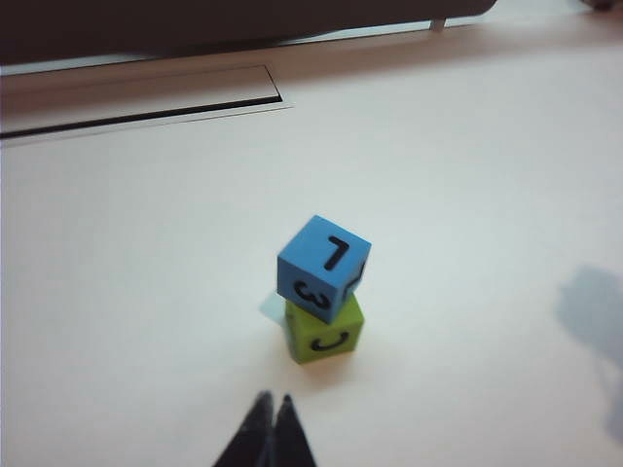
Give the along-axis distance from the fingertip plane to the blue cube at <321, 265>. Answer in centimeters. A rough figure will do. 19 cm
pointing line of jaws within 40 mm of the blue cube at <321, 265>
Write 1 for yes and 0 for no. 0
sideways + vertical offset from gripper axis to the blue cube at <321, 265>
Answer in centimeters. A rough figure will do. right by 1 cm / down by 9 cm
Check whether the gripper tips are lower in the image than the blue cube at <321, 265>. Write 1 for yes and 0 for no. 1
